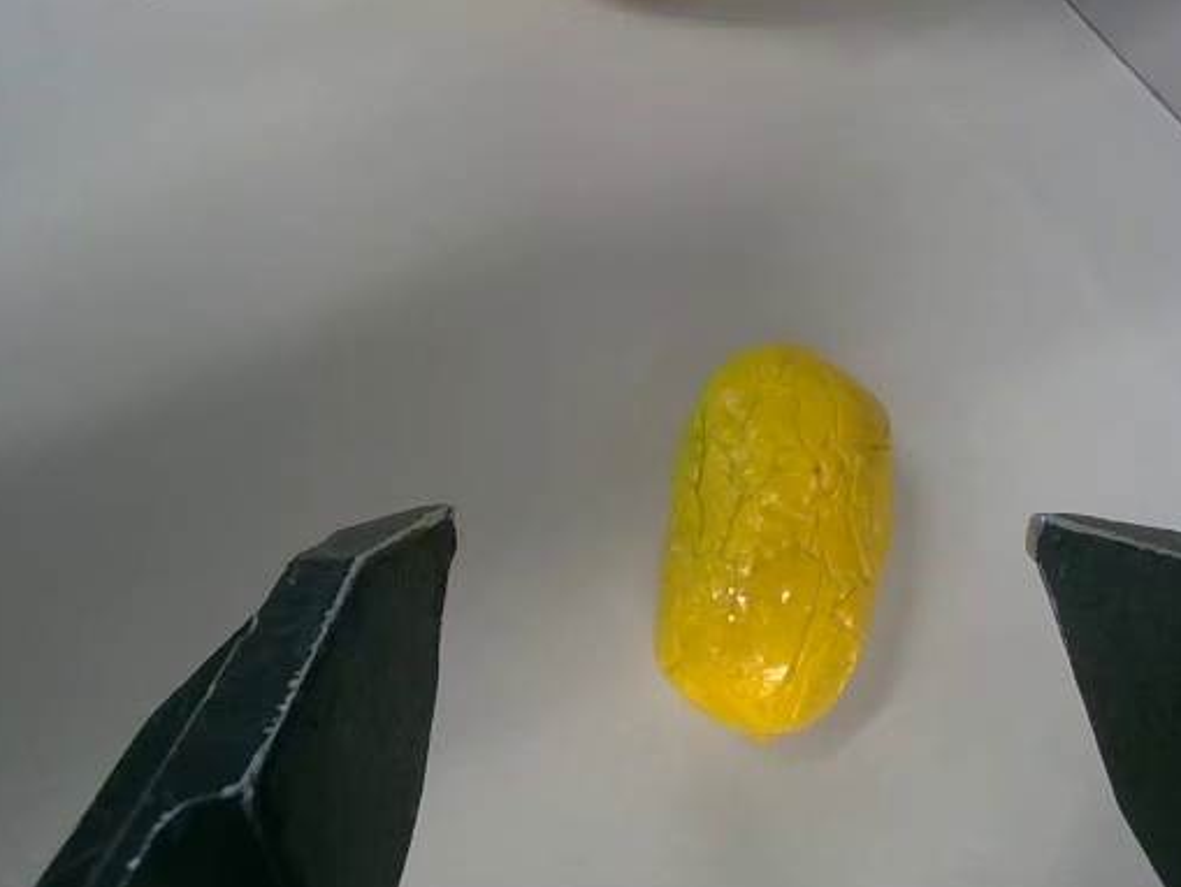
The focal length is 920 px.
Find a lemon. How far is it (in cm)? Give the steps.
Location: (785, 491)
Opposite edges: (757, 737), (799, 347)
Size in pixels = √((799 − 757)² + (737 − 347)²) = 392 px
True size ≈ 7.9 cm
Distance from the camera = focal length × true size / size in pixels = 920 × 7.9 / 392 = 18.5 cm
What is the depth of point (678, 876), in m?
0.183
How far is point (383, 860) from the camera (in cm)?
7.5
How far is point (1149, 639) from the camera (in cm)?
8.1
